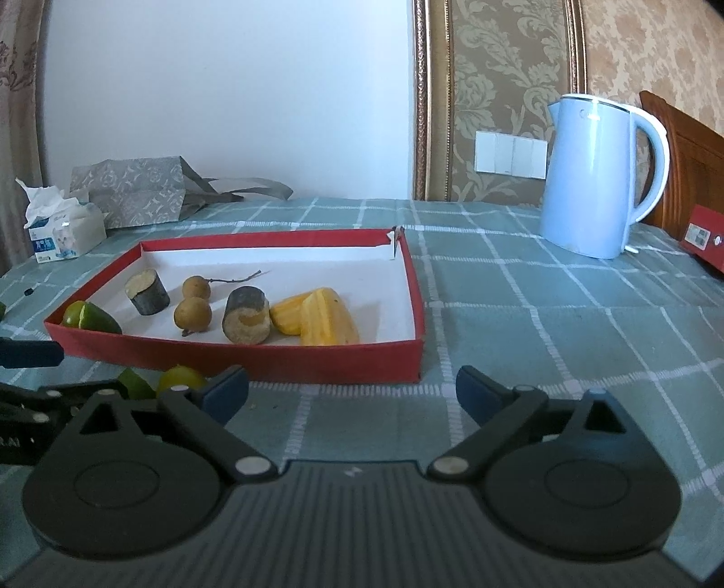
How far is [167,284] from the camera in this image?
0.325 metres

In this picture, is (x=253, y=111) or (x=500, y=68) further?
(x=253, y=111)

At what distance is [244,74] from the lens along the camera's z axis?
67.2 centimetres

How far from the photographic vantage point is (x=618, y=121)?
31.4cm

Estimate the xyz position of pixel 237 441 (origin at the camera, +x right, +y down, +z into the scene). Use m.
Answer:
(-0.024, 0.033, 0.064)

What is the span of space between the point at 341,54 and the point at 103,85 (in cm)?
72.6

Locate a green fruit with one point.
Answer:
(181, 378)

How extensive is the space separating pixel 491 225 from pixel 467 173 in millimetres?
230

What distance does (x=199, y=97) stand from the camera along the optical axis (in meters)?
0.698

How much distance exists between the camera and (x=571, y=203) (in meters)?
0.397

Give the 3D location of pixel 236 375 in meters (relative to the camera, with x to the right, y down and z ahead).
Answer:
(-0.040, 0.031, 0.111)

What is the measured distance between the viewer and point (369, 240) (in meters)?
0.359

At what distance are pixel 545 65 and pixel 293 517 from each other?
2.747 feet

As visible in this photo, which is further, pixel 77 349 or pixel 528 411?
pixel 77 349

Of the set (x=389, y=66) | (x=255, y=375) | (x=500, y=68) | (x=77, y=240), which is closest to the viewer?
(x=255, y=375)

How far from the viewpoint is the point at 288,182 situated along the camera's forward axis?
791mm

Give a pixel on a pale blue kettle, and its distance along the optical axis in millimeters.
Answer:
(597, 177), 360 millimeters

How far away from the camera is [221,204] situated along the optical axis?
634mm

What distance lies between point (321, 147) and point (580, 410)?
30.74 inches

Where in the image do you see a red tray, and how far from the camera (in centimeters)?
(281, 362), 19.5 centimeters
